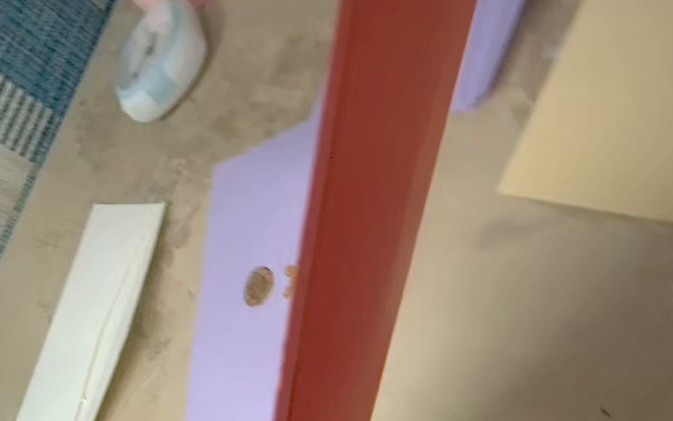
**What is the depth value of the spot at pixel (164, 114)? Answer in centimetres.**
About 52.5 cm.

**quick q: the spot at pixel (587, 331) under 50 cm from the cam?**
yes

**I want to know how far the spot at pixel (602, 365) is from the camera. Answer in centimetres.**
Around 23.8 cm.

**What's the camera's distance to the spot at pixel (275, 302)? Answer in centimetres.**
About 35.0 cm.

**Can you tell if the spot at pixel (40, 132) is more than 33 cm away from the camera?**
yes

